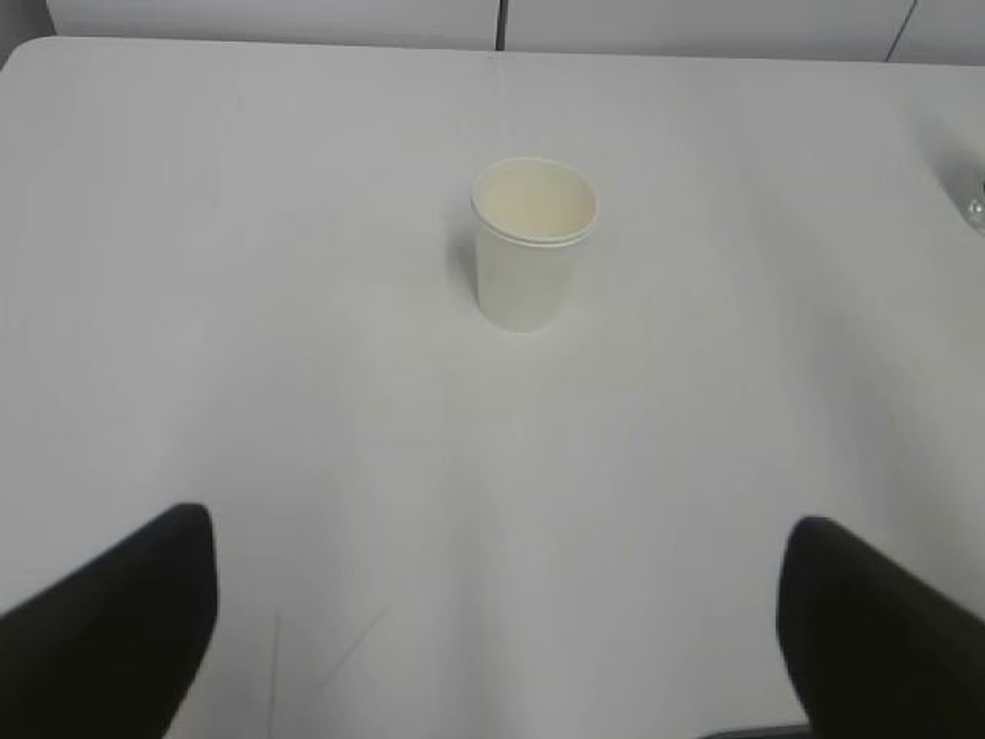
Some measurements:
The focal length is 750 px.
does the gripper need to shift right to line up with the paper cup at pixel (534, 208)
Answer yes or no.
Yes.
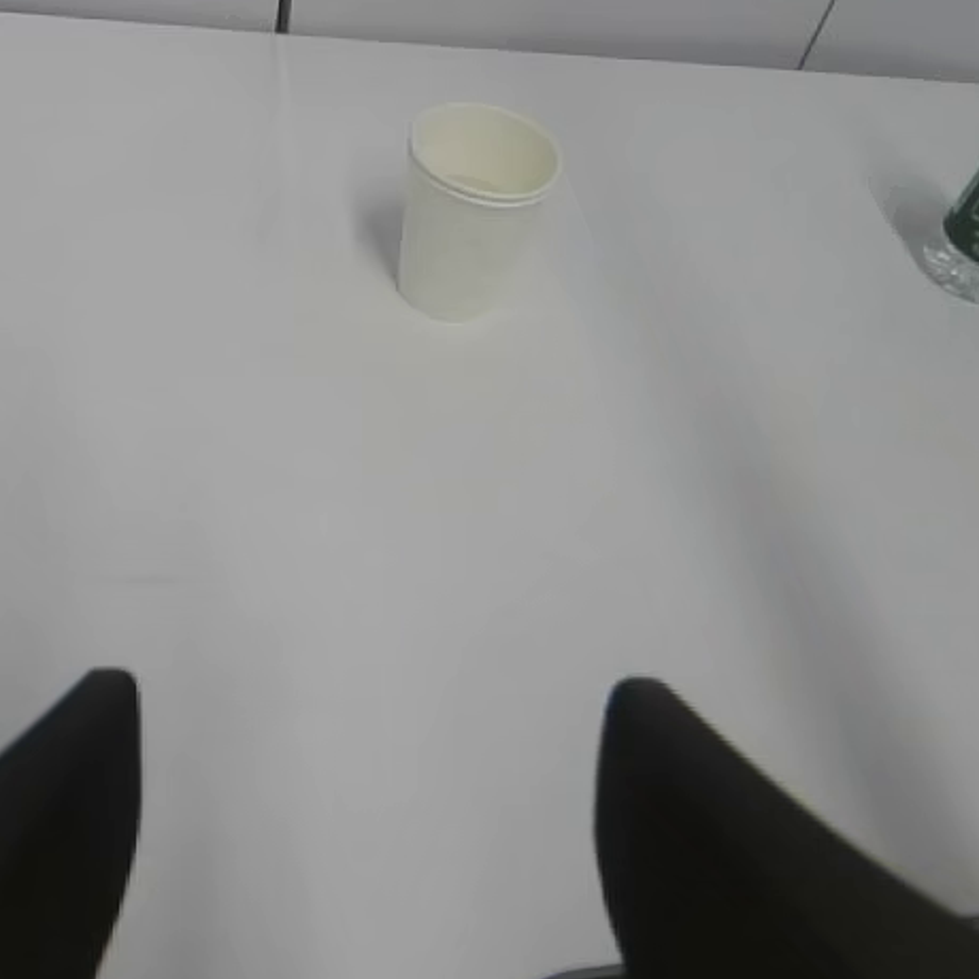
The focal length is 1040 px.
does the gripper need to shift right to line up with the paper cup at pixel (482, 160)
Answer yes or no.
Yes.
